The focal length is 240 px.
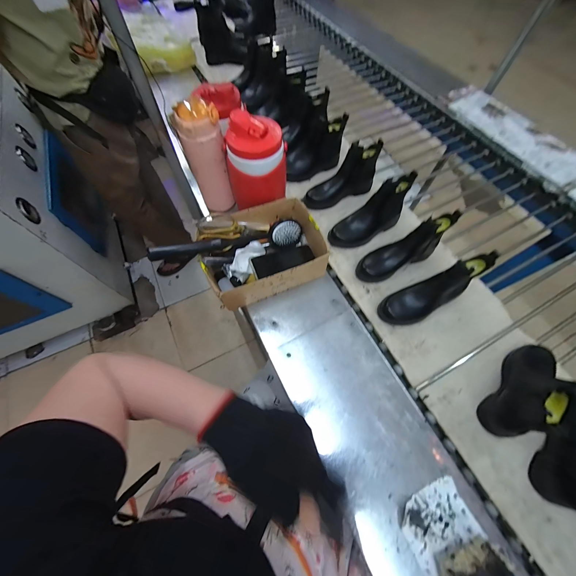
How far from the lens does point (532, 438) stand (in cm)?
50.4

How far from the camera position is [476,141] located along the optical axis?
0.908m

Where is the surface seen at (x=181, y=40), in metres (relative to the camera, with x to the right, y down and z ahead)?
(-0.442, -1.032, 1.009)

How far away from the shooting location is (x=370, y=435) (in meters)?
0.486

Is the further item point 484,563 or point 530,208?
point 530,208

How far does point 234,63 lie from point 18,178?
1.008m

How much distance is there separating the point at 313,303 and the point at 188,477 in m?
0.409

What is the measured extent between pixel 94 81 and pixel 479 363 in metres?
1.336

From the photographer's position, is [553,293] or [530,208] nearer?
[553,293]

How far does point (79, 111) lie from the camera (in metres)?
0.740

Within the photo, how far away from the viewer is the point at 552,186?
777mm

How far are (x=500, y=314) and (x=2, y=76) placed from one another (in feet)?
6.056

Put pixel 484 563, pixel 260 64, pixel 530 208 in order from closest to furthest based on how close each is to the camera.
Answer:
pixel 484 563, pixel 530 208, pixel 260 64

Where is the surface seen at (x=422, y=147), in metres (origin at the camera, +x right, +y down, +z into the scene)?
(0.553, -0.580, 0.998)

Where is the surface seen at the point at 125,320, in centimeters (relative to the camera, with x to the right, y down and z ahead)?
(-83.6, 16.7, 124.9)

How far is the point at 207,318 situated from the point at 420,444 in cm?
110.8

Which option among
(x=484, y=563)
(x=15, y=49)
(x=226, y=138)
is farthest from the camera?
(x=15, y=49)

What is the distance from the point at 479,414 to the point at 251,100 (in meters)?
1.232

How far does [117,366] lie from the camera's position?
280 millimetres

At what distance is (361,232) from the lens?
2.275 ft

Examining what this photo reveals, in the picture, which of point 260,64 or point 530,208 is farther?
point 260,64

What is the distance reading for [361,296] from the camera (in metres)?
0.650

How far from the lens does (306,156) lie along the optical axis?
2.595 ft
